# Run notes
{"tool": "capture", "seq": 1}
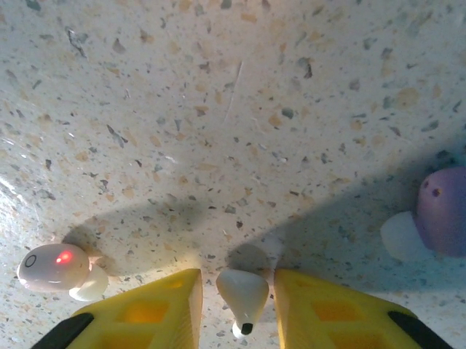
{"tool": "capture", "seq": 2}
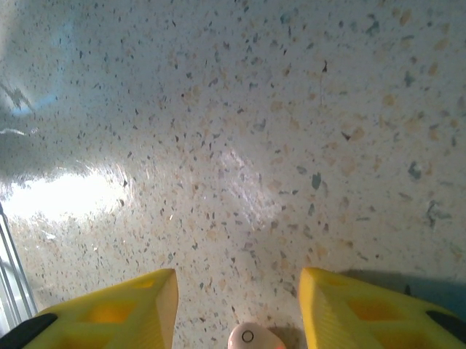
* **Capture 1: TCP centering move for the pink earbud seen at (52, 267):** Left by 5.8cm and up by 0.8cm
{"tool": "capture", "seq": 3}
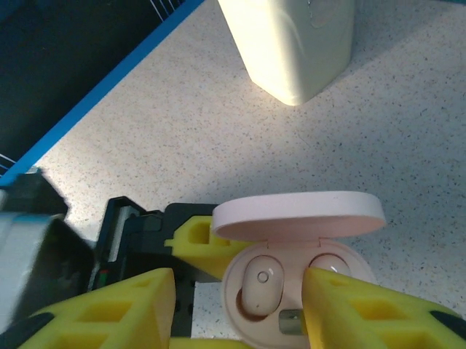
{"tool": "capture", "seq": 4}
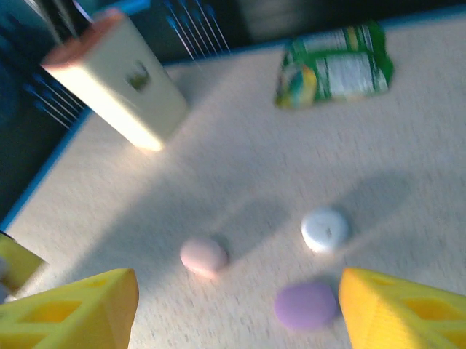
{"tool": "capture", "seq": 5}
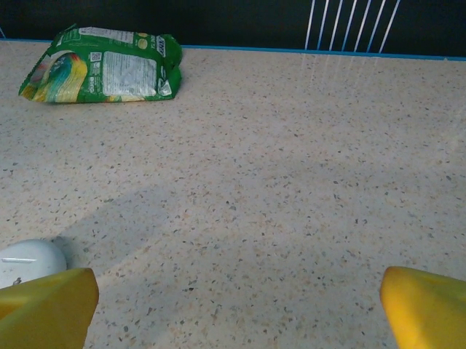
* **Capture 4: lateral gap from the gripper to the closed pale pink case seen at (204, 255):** Left by 3.8cm
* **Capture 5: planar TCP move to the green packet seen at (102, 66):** Left by 15.0cm and up by 4.4cm
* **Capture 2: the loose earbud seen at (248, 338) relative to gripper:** Right by 0.3cm, down by 2.0cm and back by 0.6cm
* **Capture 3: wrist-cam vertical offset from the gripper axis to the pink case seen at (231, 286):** Down by 1.6cm
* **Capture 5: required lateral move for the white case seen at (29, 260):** Left
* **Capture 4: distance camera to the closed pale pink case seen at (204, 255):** 34.1cm
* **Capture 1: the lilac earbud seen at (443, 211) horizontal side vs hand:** Right
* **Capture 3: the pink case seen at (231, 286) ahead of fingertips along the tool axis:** 1.4cm
